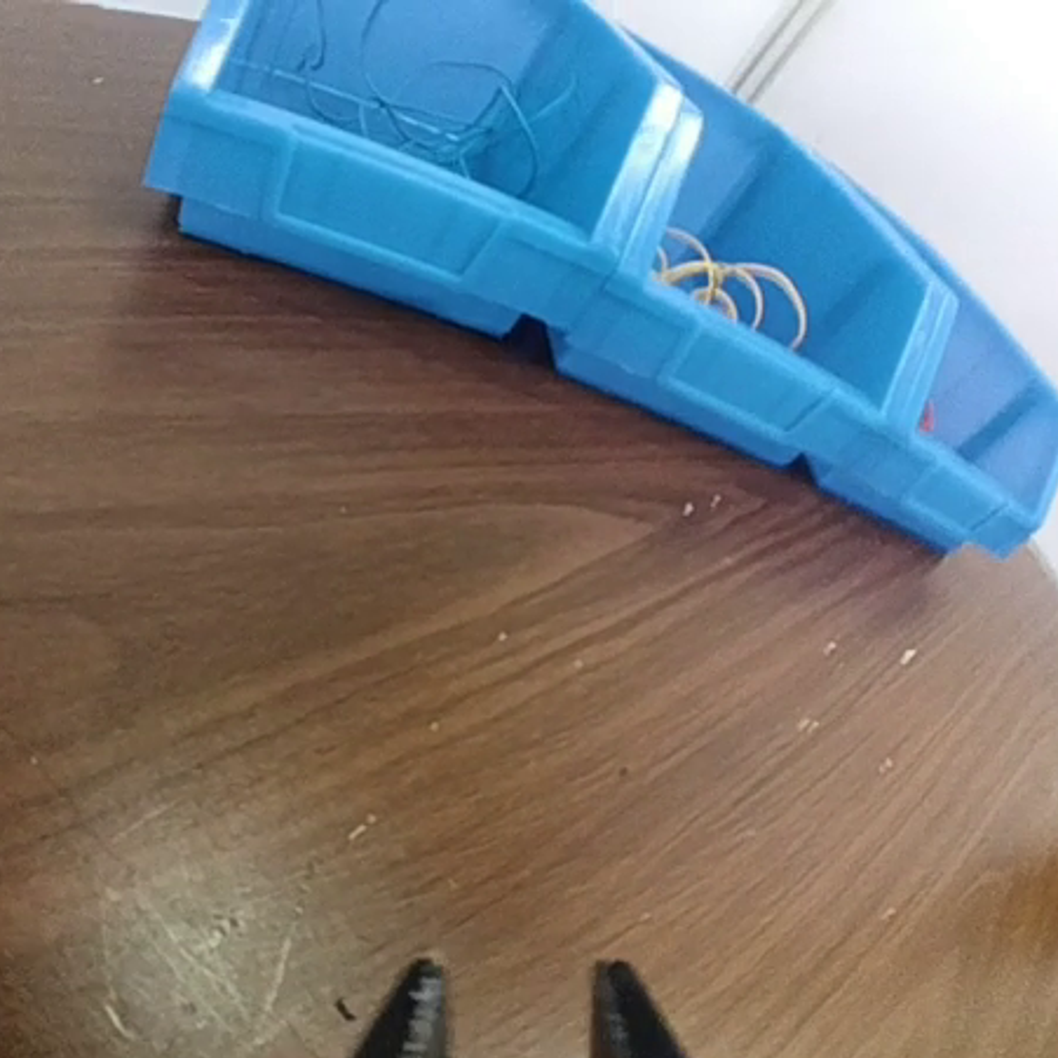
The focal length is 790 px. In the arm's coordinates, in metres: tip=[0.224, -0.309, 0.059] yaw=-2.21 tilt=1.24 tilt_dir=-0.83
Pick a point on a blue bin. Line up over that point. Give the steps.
Blue bin: at (338, 104)
Where the gripper would land: (381, 1048)
Error right in the image ≈ -0.097 m
Error up in the image ≈ 0.409 m
Image right, in the arm's axes = (cos(yaw), sin(yaw)) = (cos(-2.21), sin(-2.21)) = (-0.597, -0.803)
Image up, in the arm's axes = (-sin(yaw), cos(yaw)) = (0.803, -0.597)
Move = error right · image right + error up · image up = -0.097 · (-0.597, -0.803) + 0.409 · (0.803, -0.597) = (0.386, -0.166) m
Target = tip + move = (0.224, -0.309) + (0.386, -0.166) = (0.610, -0.475) m
Length of the move = √(0.386² + (-0.166)²) = 0.420 m
Already lined up (within 0.02 m)? 0.420 ≥ 0.02, so no
